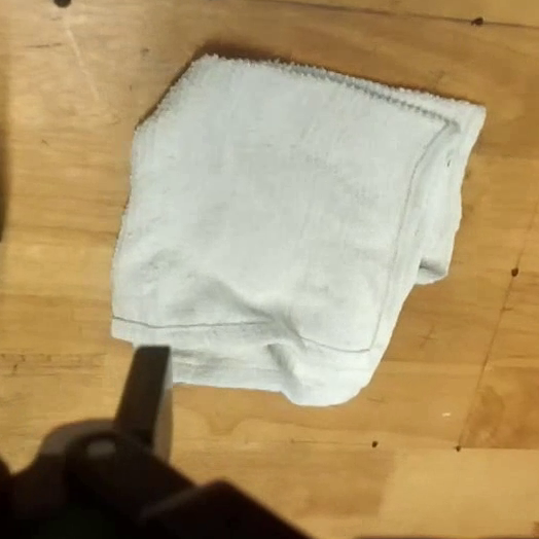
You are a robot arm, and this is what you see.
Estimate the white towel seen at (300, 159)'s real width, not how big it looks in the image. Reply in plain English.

The physical width of the white towel seen at (300, 159) comes out to 8.0in.

